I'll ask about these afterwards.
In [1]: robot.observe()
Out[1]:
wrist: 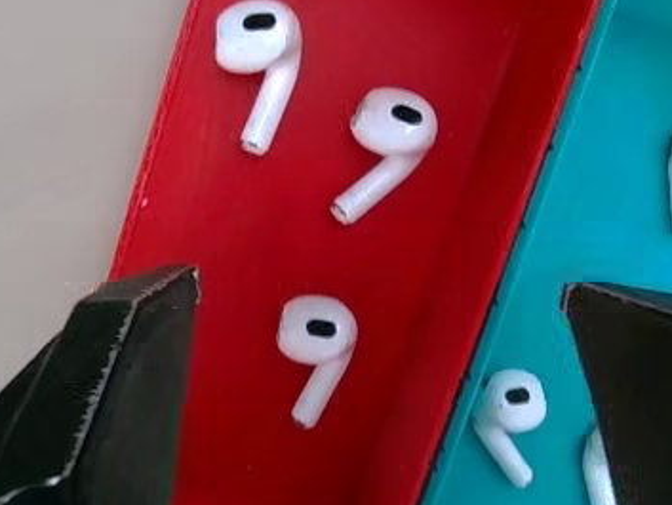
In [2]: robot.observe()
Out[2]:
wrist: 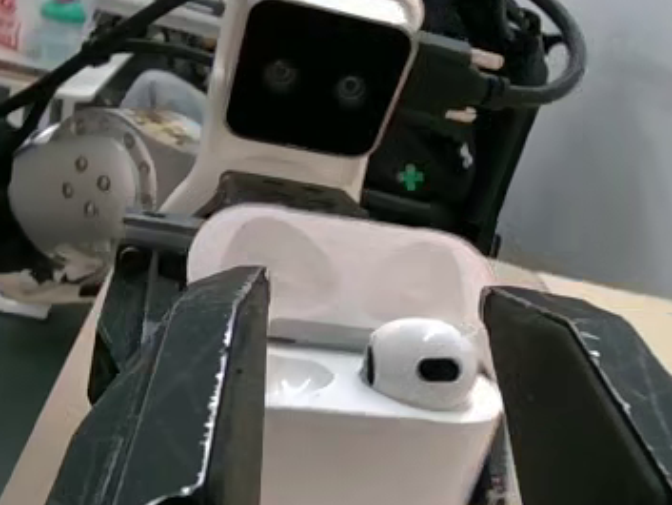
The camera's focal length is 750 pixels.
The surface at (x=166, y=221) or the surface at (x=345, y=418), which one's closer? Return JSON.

{"value": "surface at (x=345, y=418)"}

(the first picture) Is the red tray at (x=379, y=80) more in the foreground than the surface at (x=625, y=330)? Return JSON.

{"value": false}

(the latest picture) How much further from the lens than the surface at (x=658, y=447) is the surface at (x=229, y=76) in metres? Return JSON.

{"value_m": 0.113}

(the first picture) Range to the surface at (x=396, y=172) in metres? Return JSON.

{"value_m": 0.161}

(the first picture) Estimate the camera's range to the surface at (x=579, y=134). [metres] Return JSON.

{"value_m": 0.170}

